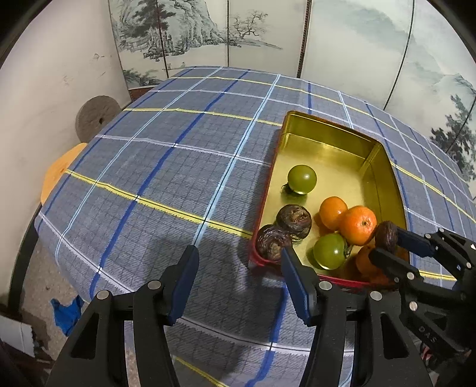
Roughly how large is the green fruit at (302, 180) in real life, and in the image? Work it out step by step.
True size ~ 3.5 cm
Opposite edges: (302, 164), (302, 194)
Size in pixels = 194 - 164 = 30 px
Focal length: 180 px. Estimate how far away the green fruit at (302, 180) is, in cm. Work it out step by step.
Depth = focal length * true size / size in pixels = 180 * 3.5 / 30 = 21.0 cm
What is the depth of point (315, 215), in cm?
20.7
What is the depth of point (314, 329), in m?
0.138
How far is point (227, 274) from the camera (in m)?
0.171
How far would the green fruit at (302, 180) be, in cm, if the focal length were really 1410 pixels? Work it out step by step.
Depth = focal length * true size / size in pixels = 1410 * 3.5 / 30 = 164.5 cm
